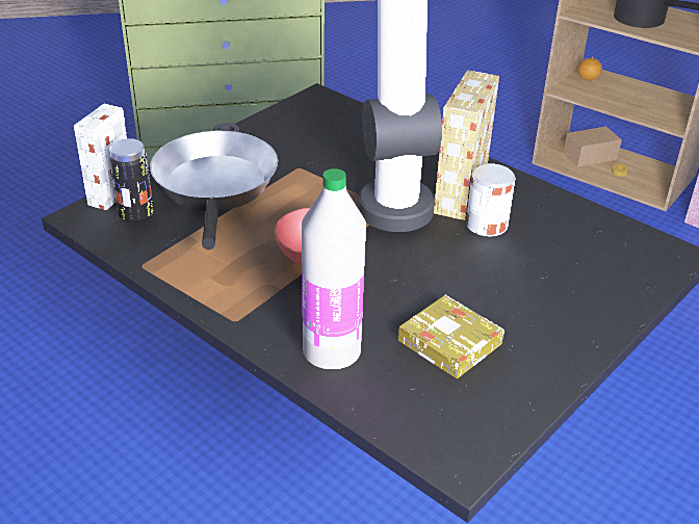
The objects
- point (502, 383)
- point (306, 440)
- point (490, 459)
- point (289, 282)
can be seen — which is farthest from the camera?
point (306, 440)

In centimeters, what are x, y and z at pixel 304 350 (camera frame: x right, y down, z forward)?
(-6.8, 13.3, 139.0)

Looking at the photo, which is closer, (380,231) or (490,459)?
(490,459)

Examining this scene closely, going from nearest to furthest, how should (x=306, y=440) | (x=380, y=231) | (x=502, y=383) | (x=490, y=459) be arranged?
(x=490, y=459) < (x=502, y=383) < (x=380, y=231) < (x=306, y=440)

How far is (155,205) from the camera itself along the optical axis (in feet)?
5.586

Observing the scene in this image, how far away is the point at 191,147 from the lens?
1.821 metres

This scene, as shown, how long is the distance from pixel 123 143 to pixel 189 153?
23.3 centimetres

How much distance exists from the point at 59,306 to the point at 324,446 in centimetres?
97.2

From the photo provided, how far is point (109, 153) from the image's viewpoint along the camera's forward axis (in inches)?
64.88

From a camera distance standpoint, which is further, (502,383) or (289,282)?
(289,282)

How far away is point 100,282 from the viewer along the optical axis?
288.8 cm

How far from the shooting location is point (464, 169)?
1624 mm

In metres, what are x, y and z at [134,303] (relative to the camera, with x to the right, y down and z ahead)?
(-0.654, 0.125, 2.812)

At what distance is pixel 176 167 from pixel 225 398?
2.950 ft

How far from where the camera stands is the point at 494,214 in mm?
1614

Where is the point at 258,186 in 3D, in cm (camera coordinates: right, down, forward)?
(-16.5, -13.7, 167.9)

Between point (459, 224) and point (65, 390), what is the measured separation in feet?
4.435

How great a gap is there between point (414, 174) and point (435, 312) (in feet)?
0.963

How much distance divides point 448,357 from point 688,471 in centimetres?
127.7

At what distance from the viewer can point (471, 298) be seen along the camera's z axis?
1510mm

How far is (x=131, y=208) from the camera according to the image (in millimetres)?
1633

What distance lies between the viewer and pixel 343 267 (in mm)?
1260

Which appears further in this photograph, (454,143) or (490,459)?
(454,143)
